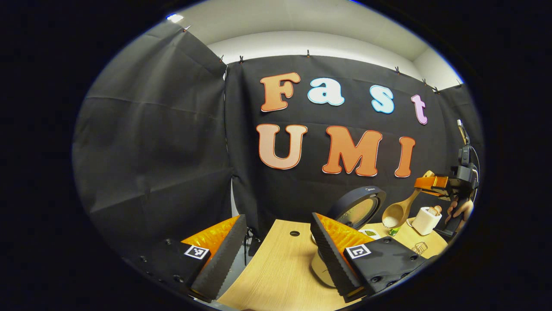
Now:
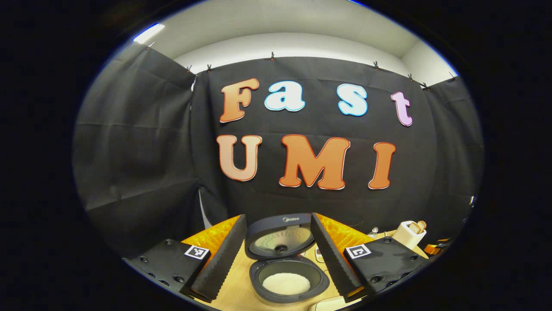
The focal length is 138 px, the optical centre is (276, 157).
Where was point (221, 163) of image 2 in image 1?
[260, 151]
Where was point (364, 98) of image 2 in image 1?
[391, 99]
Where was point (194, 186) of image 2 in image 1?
[228, 176]
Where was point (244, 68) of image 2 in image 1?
[281, 62]
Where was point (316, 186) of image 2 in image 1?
[354, 173]
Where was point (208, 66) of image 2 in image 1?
[241, 57]
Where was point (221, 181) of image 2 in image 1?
[255, 171]
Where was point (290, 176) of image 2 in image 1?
[332, 164]
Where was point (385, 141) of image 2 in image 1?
[407, 136]
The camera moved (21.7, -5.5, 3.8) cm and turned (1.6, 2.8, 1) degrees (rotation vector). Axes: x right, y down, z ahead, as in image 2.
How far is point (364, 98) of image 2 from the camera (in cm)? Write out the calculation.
In image 1: (391, 99)
Lens distortion: too large to triangulate
Estimated depth ≈ 62.5 cm
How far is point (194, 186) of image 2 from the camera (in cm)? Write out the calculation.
In image 1: (228, 176)
Lens distortion: too large to triangulate
Estimated depth ≈ 86.9 cm
